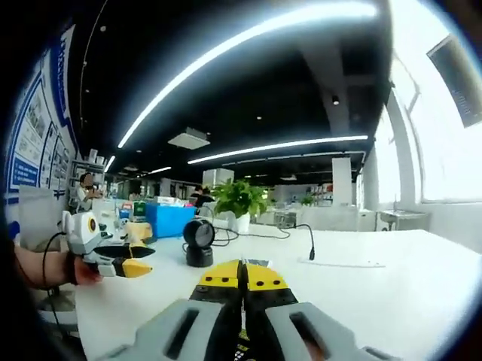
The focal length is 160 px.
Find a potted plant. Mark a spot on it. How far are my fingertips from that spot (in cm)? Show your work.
Where the fingertips would meet: at (263, 250), depth: about 12.8 cm
Potted plant: at (238, 197), depth: about 89.7 cm
Forward = object depth - fingertip depth = 89.7 - 12.8 = 76.9 cm
Right of the fingertips: about -7.8 cm
Down from the fingertips: about 1.2 cm
Distance = sqrt(forward^2 + right^2 + down^2) = sqrt(76.9^2 + (-7.8)^2 + 1.2^2) = 77.3 cm
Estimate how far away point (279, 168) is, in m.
5.577
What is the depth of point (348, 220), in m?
0.928
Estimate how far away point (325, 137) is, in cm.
360.9
